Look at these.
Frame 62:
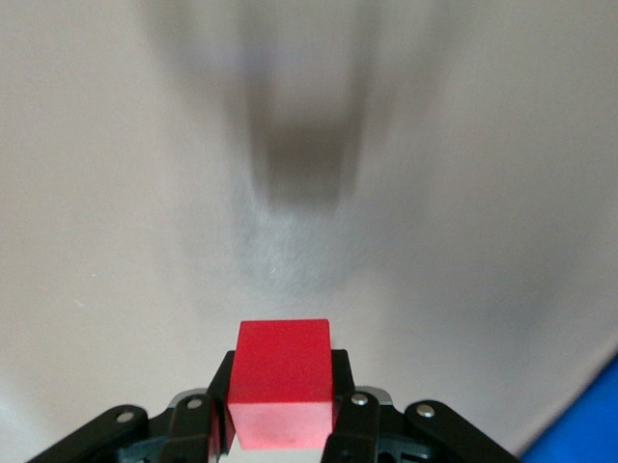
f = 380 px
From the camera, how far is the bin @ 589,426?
31.5 centimetres.
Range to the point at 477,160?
18.9 centimetres.
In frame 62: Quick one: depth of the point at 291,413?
12.7 centimetres.
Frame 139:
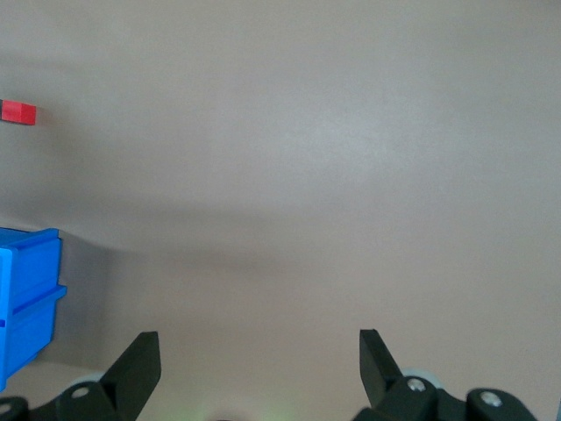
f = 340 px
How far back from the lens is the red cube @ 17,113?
60.4 centimetres.
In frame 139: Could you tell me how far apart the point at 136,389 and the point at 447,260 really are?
66.1 centimetres.
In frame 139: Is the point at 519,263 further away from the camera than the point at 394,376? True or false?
True.
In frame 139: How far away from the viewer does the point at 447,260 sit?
66.5 centimetres.
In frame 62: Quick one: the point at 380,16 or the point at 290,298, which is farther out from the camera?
The point at 290,298.
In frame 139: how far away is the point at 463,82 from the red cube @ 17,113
81.1 centimetres.
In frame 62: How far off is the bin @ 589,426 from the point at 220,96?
38.6 centimetres.
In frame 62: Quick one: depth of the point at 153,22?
14.9 centimetres.
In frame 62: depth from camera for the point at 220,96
16.7 centimetres.
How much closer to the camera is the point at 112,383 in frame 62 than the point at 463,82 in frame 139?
33.3 centimetres.
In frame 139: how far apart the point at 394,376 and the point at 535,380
80.9 centimetres.
